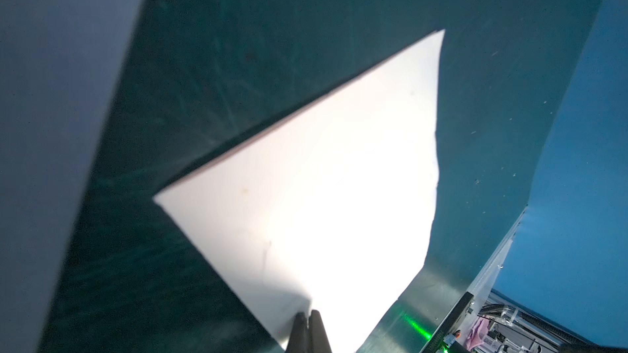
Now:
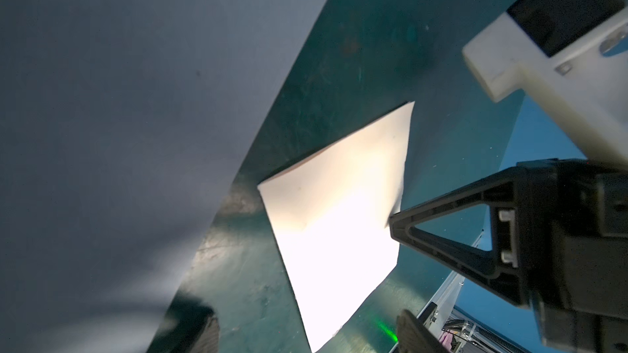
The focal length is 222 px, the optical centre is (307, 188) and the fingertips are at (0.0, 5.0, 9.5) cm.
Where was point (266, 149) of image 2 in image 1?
[155, 125]
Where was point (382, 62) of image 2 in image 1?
out of view
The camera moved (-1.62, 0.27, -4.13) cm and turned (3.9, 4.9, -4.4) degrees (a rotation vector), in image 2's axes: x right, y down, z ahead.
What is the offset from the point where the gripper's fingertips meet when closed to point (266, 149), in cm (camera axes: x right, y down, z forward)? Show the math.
In image 1: (155, 125)
Lens distortion: small
Corrected for the turn = (155, 125) rotated by (-3.9, -4.9, 4.4) degrees = (134, 125)
Parallax in x = 134 - 266 = -132 px
Pixels from centre = 134 - 307 = -173 px
Depth = (focal length * move right - pixels from centre * move ahead) / parallax = (222 * (-1.62) - (-173) * (-4.13)) / (-132) = (-359.64 - 714.49) / (-132) = -1074.13 / (-132) = 8.1 cm
Right of the camera = (x - centre x) * depth / focal length = (266 - 307) * 8.1 / 222 = -1.5 cm
Down from the camera = (y - centre y) * depth / focal length = (149 - 188) * 8.1 / 222 = -1.4 cm
From the fingertips = (right, down, depth) - fingertips = (-1.5, -1.4, 8.1) - (0.0, 5.0, 9.5) = (-1.5, -6.4, -1.4) cm
Would the fingertips close on that exact spot? no
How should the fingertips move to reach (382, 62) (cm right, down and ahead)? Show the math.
In image 1: out of view, so can't triangulate
Depth by eye: about 10.3 cm
Right of the camera: about 3.5 cm
Down from the camera: about -5.5 cm
From the fingertips = (right, down, depth) - fingertips = (3.5, -5.5, 10.3) - (0.0, 5.0, 9.5) = (3.5, -10.5, 0.8) cm
Would the fingertips close on that exact spot? no
